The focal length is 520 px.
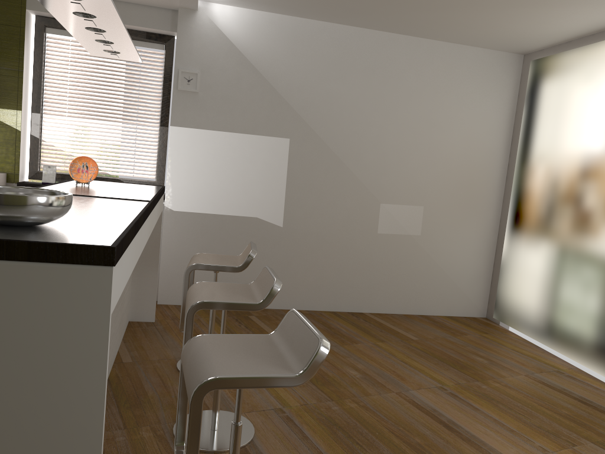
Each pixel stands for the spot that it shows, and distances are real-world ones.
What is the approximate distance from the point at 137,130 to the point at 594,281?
4164 mm

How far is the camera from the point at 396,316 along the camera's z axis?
5.30 metres

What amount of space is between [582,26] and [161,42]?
143 inches

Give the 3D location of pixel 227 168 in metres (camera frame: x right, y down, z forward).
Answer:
(-0.70, -0.54, 4.85)

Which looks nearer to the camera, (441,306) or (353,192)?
(353,192)

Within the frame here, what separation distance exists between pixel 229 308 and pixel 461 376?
85.2 inches

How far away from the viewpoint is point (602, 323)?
13.3ft

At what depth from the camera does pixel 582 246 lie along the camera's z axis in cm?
433

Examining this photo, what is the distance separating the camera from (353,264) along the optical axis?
523cm

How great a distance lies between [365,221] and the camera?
17.1 ft

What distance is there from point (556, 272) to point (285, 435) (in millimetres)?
3053

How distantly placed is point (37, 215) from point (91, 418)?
61 centimetres

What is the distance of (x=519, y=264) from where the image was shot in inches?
201

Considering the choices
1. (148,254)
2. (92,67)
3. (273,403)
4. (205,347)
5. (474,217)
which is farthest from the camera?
(474,217)

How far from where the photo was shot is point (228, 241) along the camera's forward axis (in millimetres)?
4942

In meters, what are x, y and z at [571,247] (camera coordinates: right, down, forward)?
(2.28, 0.17, 4.45)

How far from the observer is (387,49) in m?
5.02

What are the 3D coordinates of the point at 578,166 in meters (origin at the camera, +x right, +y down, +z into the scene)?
(2.34, -0.51, 4.44)

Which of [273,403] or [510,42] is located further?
[510,42]

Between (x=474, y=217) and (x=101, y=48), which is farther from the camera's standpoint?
(x=474, y=217)

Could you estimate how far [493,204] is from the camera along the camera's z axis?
5.47m

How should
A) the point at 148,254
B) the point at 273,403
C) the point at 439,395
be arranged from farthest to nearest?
1. the point at 148,254
2. the point at 439,395
3. the point at 273,403

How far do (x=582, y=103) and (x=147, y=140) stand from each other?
12.7ft
